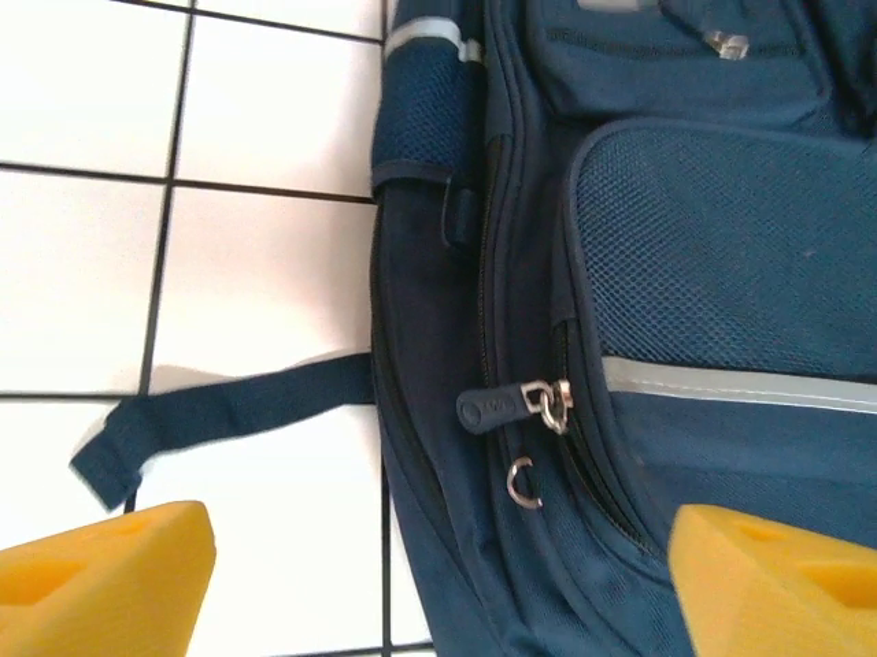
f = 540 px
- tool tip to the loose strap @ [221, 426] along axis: 4.3 inches
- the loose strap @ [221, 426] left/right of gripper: left
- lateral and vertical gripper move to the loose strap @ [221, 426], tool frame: left 3.5 inches, down 2.3 inches
